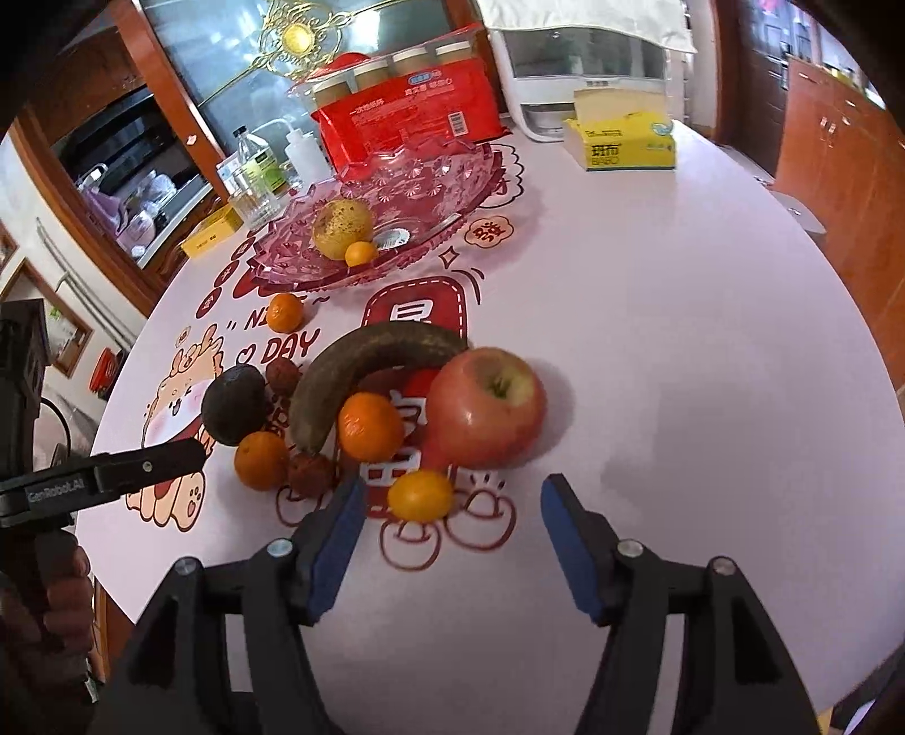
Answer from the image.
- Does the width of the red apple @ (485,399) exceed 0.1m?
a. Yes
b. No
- b
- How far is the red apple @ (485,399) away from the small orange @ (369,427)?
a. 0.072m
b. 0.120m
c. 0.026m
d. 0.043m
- a
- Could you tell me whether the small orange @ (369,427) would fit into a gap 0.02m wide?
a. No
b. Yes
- a
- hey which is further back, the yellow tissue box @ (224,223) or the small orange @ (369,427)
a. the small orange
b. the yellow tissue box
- b
